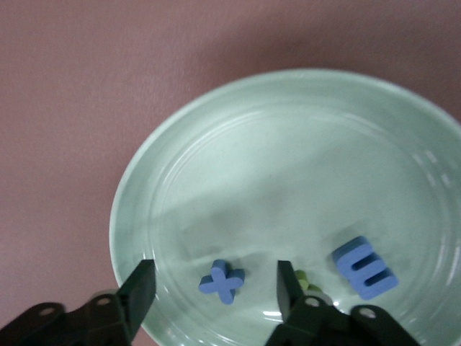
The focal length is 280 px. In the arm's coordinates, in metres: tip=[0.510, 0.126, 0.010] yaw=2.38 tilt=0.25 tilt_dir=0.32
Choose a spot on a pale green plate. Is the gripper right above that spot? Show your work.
Pale green plate: pixel (282, 165)
Spot straight below the gripper: (217, 273)
Gap right in the picture ≈ 0.038 m
Gap up in the picture ≈ 0.068 m
Picture right, in the arm's axes = (cos(yaw), sin(yaw)) = (cos(2.38), sin(2.38)) = (-0.724, 0.690)
Picture up, in the arm's axes = (-sin(yaw), cos(yaw)) = (-0.690, -0.724)
Move = gap right × picture right + gap up × picture up = 0.038 × (-0.724, 0.690) + 0.068 × (-0.690, -0.724) = (-0.074, -0.023) m
Target = tip + move = (0.510, 0.126) + (-0.074, -0.023) = (0.436, 0.103) m
Length of the move = √((-0.074)² + (-0.023)²) = 0.077 m
Lined up (within 0.02 m)? 0.077 ≥ 0.02, so no
